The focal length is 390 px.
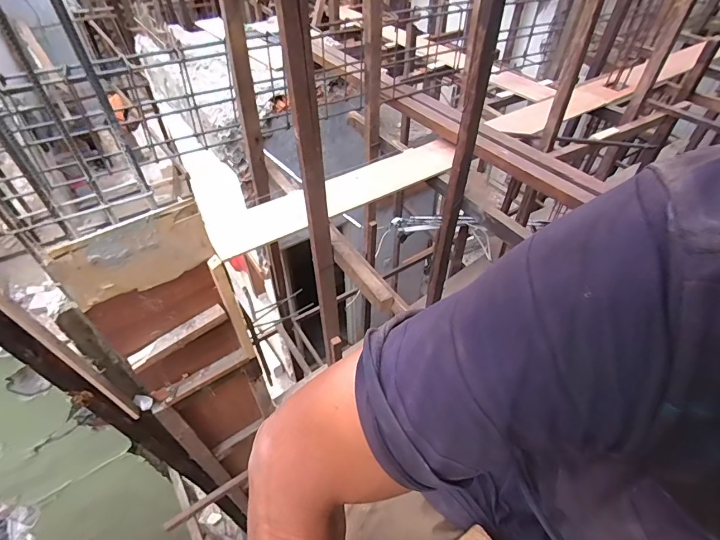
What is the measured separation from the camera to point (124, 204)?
1.068m

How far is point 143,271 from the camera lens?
1165 millimetres

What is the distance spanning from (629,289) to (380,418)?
132 mm

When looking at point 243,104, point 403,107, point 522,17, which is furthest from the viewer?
point 522,17

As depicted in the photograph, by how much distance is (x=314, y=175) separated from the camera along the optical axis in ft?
3.589

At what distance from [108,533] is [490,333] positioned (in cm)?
240.0

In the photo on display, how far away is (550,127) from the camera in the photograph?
1580mm

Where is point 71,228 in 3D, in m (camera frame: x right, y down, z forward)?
(-0.742, -0.106, 1.015)

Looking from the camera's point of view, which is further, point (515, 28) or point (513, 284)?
point (515, 28)

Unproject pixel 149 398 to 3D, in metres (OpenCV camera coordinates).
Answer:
(-0.764, 0.465, 1.431)

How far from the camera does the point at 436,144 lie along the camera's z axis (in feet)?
5.415

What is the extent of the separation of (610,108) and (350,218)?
1422 mm

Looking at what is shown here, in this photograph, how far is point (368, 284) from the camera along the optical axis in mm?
1184

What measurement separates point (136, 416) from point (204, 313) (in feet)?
1.529

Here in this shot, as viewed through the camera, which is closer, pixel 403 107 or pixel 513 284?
pixel 513 284

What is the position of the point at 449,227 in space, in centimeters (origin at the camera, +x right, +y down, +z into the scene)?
(35.9, -17.2, 159.1)

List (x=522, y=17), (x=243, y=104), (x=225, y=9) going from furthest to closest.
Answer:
(x=522, y=17) > (x=243, y=104) > (x=225, y=9)

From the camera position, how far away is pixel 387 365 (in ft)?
0.723

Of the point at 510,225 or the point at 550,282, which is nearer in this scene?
the point at 550,282

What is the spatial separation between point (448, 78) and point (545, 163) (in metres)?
1.027

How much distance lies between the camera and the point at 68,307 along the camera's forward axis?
3.642ft

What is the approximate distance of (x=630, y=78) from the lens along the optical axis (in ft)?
6.851

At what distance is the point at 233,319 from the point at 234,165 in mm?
1194
